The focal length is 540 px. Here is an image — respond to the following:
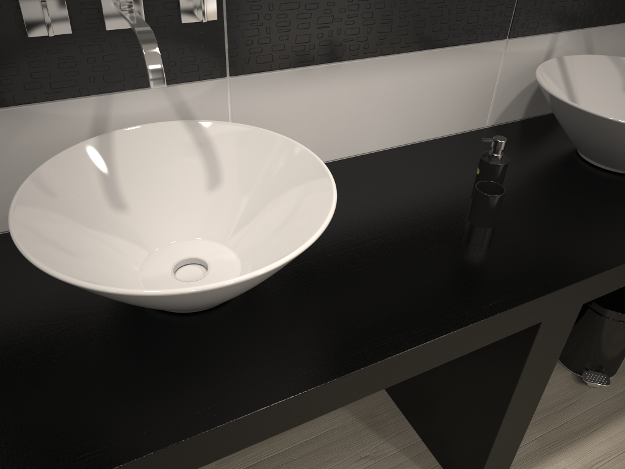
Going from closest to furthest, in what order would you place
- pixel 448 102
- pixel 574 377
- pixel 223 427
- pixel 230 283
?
pixel 230 283 < pixel 223 427 < pixel 448 102 < pixel 574 377

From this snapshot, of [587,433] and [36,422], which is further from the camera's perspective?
[587,433]

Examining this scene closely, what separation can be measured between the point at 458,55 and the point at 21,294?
124cm

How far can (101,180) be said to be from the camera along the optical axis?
3.57ft

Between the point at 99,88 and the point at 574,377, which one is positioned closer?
the point at 99,88

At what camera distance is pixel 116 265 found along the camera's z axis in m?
1.02

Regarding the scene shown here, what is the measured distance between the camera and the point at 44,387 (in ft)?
2.83

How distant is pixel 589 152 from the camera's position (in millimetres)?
1500

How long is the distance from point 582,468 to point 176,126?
5.23 feet

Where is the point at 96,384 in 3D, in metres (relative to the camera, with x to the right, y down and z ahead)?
(-0.35, 0.27, 0.87)

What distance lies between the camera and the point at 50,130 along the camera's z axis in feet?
3.67

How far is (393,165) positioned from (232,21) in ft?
1.93

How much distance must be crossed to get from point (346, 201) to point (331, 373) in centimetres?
53

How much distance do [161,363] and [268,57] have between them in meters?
0.72

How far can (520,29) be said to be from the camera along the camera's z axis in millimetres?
1580

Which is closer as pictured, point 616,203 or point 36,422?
point 36,422

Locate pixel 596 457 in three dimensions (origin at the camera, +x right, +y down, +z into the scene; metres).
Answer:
(0.91, 0.77, 1.73)

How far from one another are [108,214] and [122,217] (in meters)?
0.03

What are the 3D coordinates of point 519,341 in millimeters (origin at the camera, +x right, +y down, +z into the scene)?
(472, 285, 1232)

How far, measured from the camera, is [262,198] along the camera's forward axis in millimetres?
1131

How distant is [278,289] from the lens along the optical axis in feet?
3.52

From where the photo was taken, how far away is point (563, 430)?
71.0 inches

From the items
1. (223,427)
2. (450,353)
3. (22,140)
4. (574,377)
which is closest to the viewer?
(223,427)
